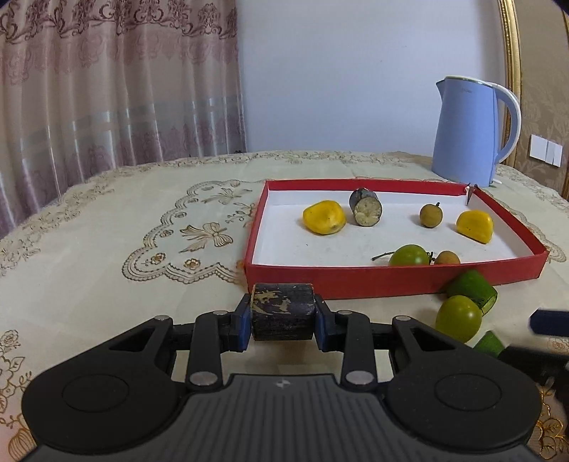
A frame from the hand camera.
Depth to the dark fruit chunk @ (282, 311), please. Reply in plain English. Maybe 13.1 cm.
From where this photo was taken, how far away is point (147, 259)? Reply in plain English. Approximately 25.6 cm.
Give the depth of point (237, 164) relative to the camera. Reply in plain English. It's about 55.5 cm away.
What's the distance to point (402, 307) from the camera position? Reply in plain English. 18.7 cm from the camera.
